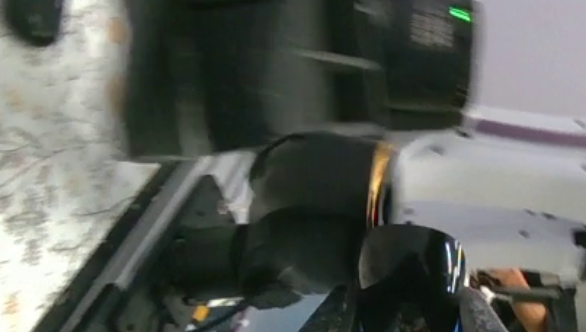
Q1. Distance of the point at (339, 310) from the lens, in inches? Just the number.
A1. 4.8

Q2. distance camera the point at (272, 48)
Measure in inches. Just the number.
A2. 6.7

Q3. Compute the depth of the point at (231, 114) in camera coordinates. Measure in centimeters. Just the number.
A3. 16.7

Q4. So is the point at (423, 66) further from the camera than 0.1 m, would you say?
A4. yes

